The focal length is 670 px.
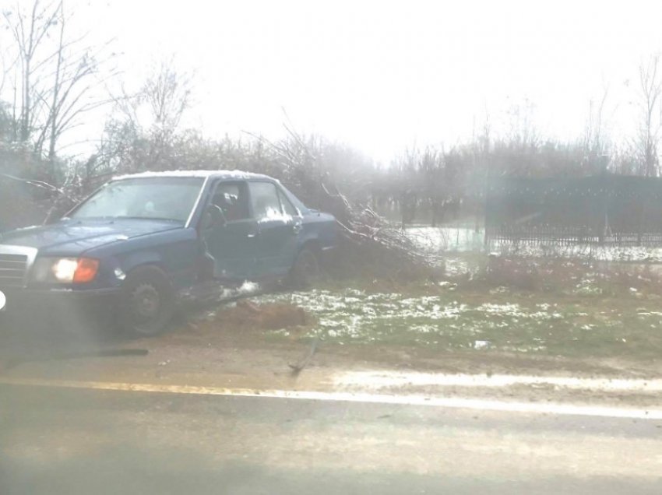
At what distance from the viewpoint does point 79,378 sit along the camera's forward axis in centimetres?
579

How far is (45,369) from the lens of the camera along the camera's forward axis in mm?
6035

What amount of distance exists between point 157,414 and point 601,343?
14.8ft

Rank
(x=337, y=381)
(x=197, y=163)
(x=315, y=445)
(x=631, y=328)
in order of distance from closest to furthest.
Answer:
(x=315, y=445) < (x=337, y=381) < (x=631, y=328) < (x=197, y=163)

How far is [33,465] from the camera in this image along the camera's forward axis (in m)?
4.09

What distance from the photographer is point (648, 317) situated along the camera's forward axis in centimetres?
807

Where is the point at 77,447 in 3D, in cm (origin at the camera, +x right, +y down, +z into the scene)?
(-164, 130, 437)

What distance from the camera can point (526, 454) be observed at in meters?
4.30

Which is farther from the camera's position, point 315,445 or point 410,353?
point 410,353

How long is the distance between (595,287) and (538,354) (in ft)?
13.7

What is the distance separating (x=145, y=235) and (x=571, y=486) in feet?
16.1

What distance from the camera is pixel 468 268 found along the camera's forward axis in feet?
36.8

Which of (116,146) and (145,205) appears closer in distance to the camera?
(145,205)

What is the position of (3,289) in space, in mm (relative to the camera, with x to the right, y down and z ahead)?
(-3135, 406, 6449)

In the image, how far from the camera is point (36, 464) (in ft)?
13.5

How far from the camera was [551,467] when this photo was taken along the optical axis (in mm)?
4125

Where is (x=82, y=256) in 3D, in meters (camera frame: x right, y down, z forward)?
(-2.38, 0.09, 6.46)

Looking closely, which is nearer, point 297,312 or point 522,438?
point 522,438

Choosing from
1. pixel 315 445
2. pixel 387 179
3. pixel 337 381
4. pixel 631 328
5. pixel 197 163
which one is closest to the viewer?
pixel 315 445

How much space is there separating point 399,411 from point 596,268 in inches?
306

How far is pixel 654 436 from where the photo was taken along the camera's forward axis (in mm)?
4629

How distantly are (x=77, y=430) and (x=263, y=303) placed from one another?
13.9ft

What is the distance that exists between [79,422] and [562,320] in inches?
218
